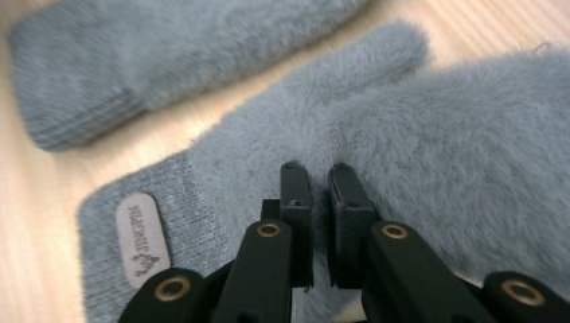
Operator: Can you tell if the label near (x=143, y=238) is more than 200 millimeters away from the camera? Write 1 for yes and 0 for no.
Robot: 0
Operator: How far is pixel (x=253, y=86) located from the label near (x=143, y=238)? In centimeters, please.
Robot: 10 centimeters
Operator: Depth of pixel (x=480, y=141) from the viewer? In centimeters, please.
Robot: 9 centimeters
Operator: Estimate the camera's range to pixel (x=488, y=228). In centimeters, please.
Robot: 9 centimeters
